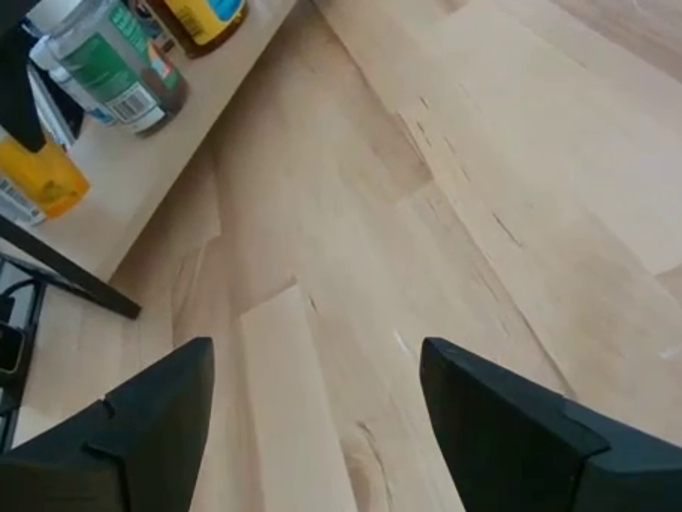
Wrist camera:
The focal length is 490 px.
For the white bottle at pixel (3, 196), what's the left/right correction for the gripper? left 9.2 inches
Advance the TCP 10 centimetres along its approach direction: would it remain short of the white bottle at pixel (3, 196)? yes
